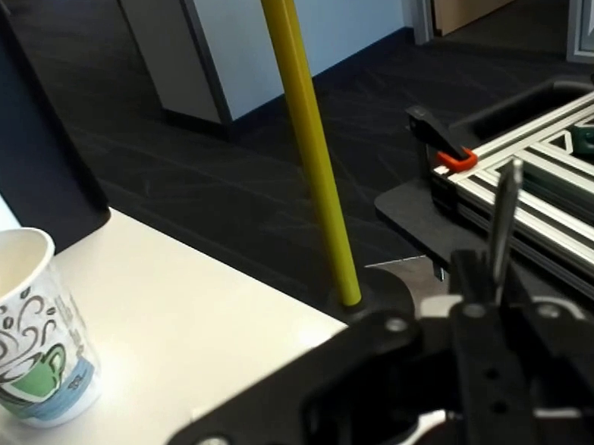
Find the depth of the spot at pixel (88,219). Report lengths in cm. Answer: 60.5 cm
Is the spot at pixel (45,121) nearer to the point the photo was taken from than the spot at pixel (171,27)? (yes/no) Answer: Yes
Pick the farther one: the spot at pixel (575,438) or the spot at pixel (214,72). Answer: The spot at pixel (214,72)
